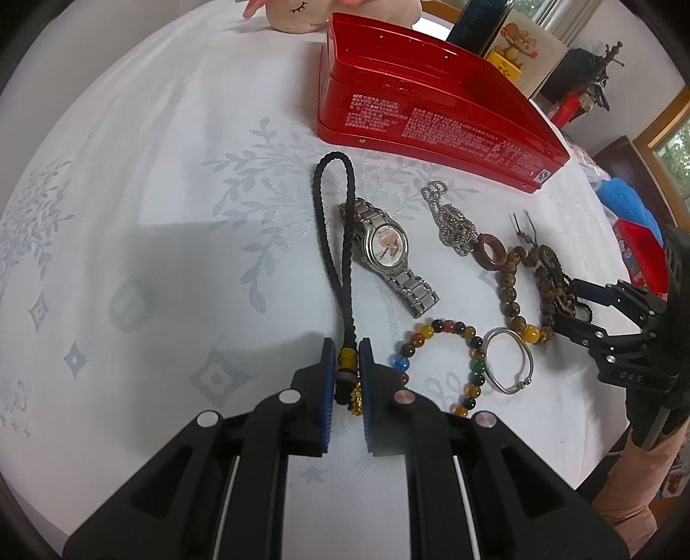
Relative to the camera, the spot at pixel (214, 107) sits at a depth of 17.6cm.
Between the spot at pixel (246, 357) and the spot at pixel (424, 129), the lens is nearest to the spot at pixel (246, 357).
The distance from the camera to the spot at pixel (267, 165) is 16.2cm.
The distance from the camera to the spot at pixel (485, 96) is 27.8cm.
Between the spot at pixel (368, 146) and the spot at pixel (205, 215), the object deeper in the scene is the spot at pixel (368, 146).
The spot at pixel (368, 146) and the spot at pixel (205, 215) are 13.0cm apart.
